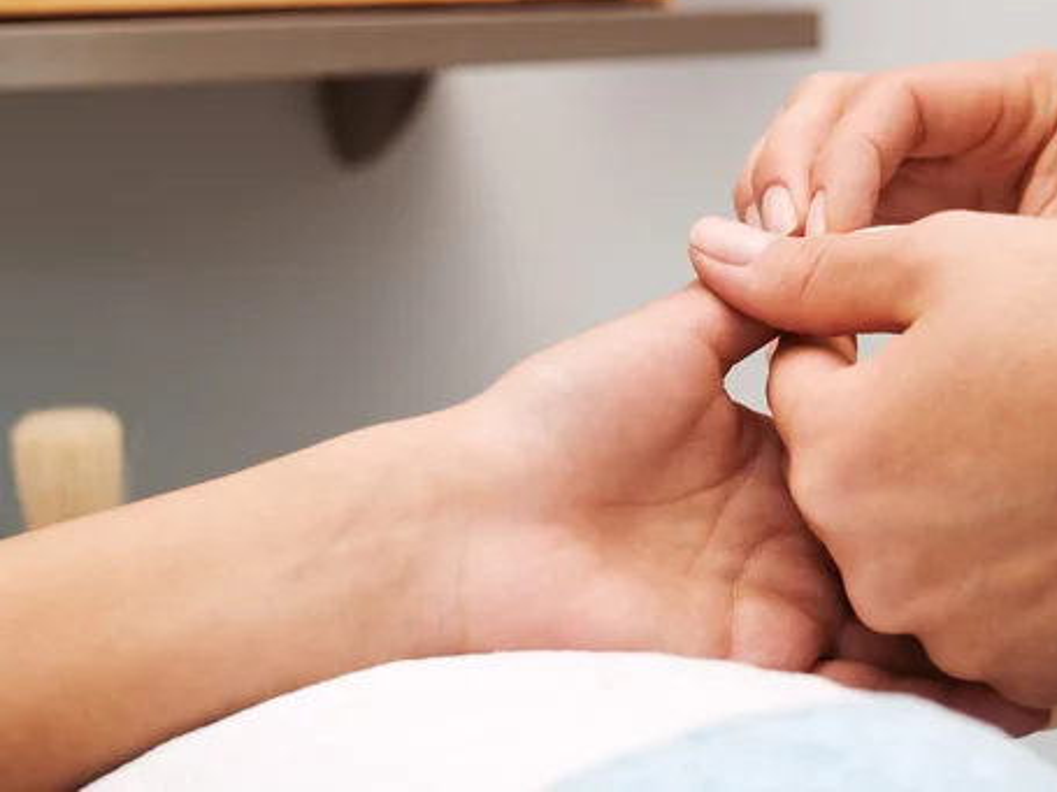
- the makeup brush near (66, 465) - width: 33 mm
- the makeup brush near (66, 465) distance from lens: 644 mm
